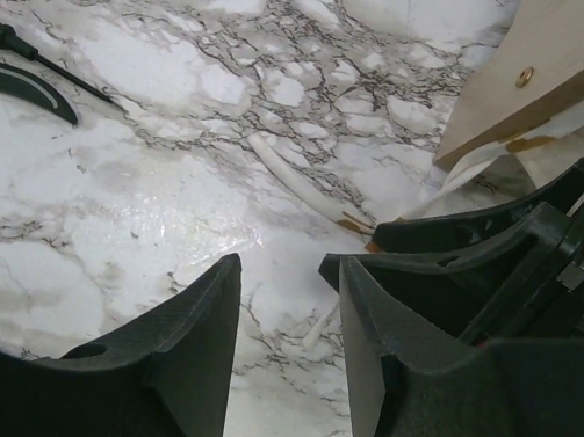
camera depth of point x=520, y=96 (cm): 23.2
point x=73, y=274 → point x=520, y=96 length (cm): 27.5
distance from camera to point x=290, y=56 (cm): 31.9
